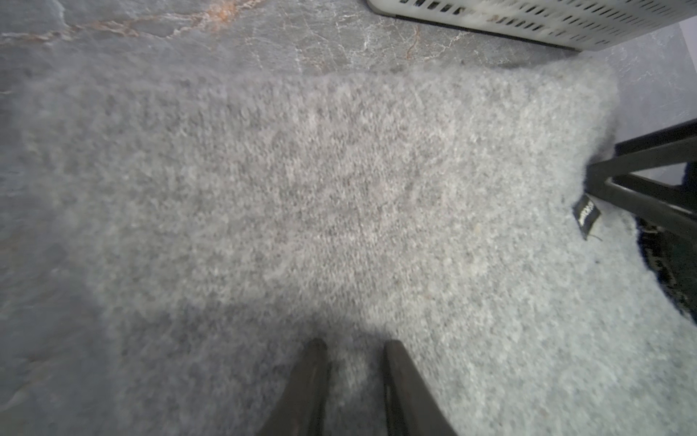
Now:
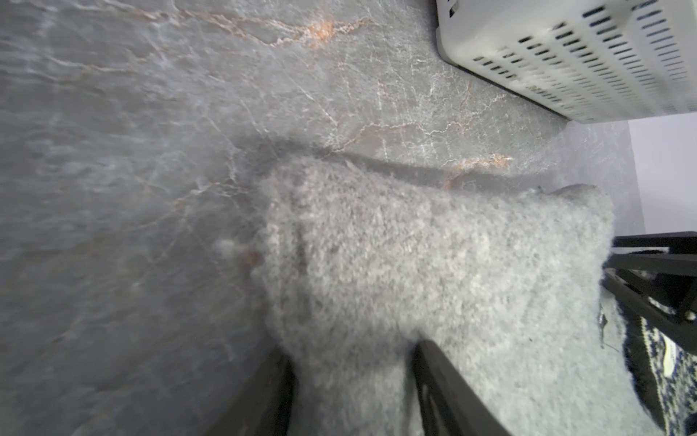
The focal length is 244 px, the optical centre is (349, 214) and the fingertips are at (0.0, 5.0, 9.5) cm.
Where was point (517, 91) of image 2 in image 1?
[480, 27]
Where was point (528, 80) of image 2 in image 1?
[483, 9]
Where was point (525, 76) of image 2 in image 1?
[475, 5]
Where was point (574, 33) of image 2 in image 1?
out of view
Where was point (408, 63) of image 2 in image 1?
[332, 21]
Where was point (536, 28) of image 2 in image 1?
out of view
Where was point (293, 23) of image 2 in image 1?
[190, 11]
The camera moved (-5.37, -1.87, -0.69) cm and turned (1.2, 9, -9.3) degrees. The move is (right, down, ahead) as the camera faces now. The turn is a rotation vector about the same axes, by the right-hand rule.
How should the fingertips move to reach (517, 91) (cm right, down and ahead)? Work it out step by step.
In image 1: (480, 27)
Lens distortion: small
Without the rotation = (480, 27) rotated by (-1.2, -9, 9.3) degrees = (458, 67)
Shift in x = 458 - 517 = -59 px
Pixels from centre = 458 - 349 = 109 px
Depth = (focal length × move right - pixels from centre × move ahead) / shift = (244 × (-5.37) - 109 × (-0.69)) / (-59) = (-1310.28 - (-75.21)) / (-59) = -1235.07 / (-59) = 20.9 cm
Right of the camera ≈ 14.4 cm
Down from the camera ≈ -9.9 cm
From the fingertips = (right, down, depth) - fingertips = (14.4, -9.9, 20.9) - (0.0, 5.0, 9.5) = (14.4, -14.9, 11.4) cm
Is that point where the fingertips would close? no
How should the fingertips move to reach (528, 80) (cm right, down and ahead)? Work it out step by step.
In image 1: (483, 9)
Lens distortion: small
Without the rotation = (483, 9) rotated by (-1.2, -9, 9.3) degrees = (462, 52)
Shift in x = 462 - 528 = -66 px
Pixels from centre = 462 - 349 = 113 px
Depth = (focal length × move right - pixels from centre × move ahead) / shift = (244 × (-5.37) - 113 × (-0.69)) / (-66) = (-1310.28 - (-77.97)) / (-66) = -1232.31 / (-66) = 18.7 cm
Right of the camera ≈ 13.8 cm
Down from the camera ≈ -9.7 cm
From the fingertips = (right, down, depth) - fingertips = (13.8, -9.7, 18.7) - (0.0, 5.0, 9.5) = (13.8, -14.7, 9.2) cm
Is that point where the fingertips would close? no
